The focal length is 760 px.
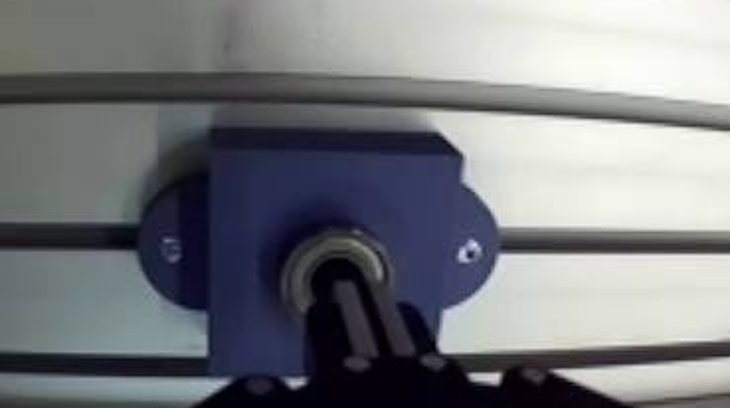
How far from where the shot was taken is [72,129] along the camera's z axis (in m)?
0.224

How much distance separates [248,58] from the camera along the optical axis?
227 millimetres

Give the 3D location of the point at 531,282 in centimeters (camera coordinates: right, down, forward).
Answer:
(6.1, 2.8, 27.4)

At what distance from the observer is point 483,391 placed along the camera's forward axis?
0.436 feet

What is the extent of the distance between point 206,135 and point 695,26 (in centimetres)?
17.6

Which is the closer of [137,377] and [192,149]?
[192,149]

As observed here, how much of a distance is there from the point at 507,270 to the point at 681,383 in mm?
111

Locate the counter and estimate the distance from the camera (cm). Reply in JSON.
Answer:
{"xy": [576, 38], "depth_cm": 24.4}

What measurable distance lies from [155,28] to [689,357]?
0.829ft

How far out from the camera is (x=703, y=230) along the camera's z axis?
28.1 cm

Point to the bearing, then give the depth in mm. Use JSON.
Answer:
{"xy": [325, 254], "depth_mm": 218}

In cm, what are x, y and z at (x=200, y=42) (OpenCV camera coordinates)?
(-4.9, -4.9, 22.2)

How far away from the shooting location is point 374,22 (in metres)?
0.231

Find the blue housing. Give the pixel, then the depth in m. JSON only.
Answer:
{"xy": [262, 197], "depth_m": 0.218}

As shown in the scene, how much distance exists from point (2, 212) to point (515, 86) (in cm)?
17.6

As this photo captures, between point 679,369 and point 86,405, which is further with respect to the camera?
point 679,369

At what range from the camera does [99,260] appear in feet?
0.790

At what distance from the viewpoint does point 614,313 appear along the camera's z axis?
0.286 m

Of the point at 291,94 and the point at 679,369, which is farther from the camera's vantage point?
the point at 679,369

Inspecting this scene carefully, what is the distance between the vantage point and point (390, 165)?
222mm
